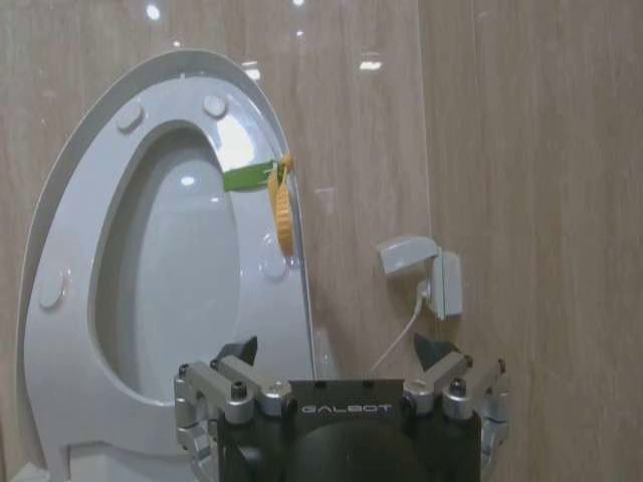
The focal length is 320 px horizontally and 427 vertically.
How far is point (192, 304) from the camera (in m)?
0.478
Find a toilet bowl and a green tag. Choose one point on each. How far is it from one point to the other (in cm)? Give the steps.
Toilet bowl: at (155, 266), depth ≈ 48.6 cm
Green tag: at (246, 178), depth ≈ 44.5 cm
Offset across the image ≈ 17.6 cm
Depth offset = 48.6 − 44.5 = 4.1 cm
Distance = √(offset across the image² + depth offset²) = √(17.6² + 4.1²) = 18.1 cm
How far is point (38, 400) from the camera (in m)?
0.382
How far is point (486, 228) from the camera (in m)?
0.524
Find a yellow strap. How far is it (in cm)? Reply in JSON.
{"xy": [277, 190], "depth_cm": 40.8}
